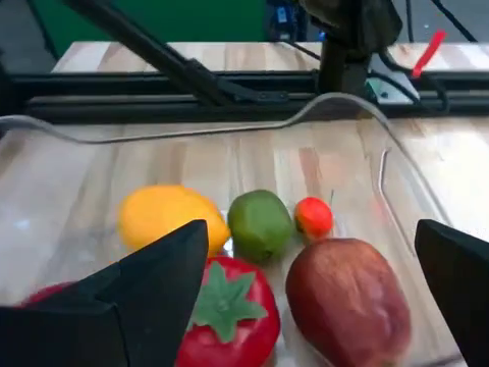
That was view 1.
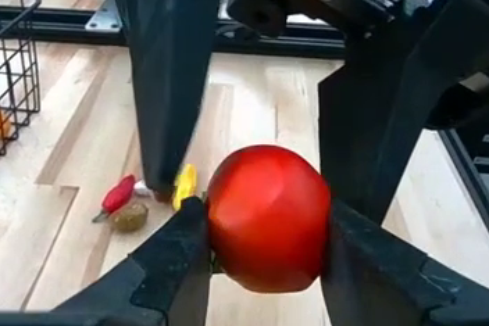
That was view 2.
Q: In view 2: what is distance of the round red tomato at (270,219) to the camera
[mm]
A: Roughly 92 millimetres.
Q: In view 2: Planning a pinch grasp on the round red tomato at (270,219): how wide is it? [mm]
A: Best guess: 26 millimetres.
